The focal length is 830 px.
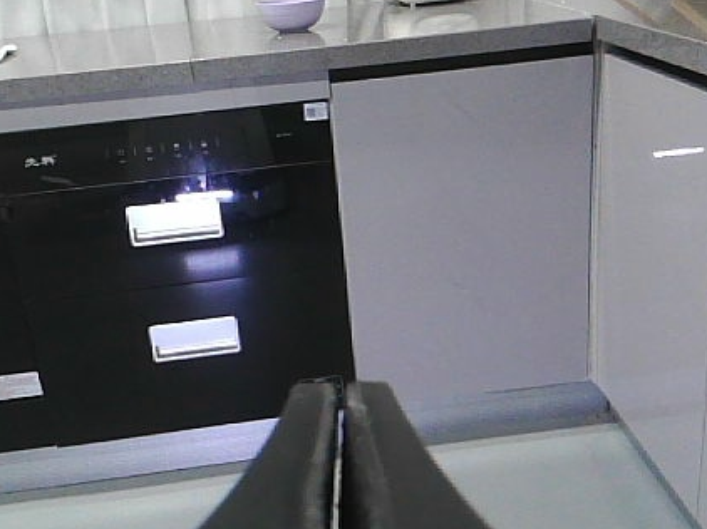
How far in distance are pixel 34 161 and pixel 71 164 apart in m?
0.061

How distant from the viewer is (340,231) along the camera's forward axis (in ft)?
5.047

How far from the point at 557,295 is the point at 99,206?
2.842 feet

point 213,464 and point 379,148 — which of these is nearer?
point 379,148

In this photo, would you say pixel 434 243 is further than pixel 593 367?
No

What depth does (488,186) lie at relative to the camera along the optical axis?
4.994ft

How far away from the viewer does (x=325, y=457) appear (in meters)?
0.096

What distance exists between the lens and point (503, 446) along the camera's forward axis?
1.701 meters

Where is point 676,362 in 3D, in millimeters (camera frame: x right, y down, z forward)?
(485, 147, 1286)

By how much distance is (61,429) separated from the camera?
164.7 cm

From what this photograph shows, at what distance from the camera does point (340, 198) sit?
1.510m

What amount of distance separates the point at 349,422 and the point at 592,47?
1.445 meters

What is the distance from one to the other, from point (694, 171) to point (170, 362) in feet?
3.235

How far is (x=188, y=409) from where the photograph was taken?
1.659 meters

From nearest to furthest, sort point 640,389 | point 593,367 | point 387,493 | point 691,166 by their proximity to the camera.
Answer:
point 387,493, point 691,166, point 640,389, point 593,367

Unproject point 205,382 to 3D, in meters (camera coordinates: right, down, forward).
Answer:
(-0.287, 0.229, 1.637)

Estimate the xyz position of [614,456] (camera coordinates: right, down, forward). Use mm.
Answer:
(497, 366, 1633)

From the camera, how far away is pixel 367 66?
141.9 cm

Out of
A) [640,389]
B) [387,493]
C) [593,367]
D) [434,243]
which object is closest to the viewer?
[387,493]

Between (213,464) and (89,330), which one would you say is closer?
(89,330)

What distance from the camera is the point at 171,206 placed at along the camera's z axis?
1.488 meters

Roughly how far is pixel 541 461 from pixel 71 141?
1050 mm

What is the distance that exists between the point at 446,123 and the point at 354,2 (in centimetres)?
67.3
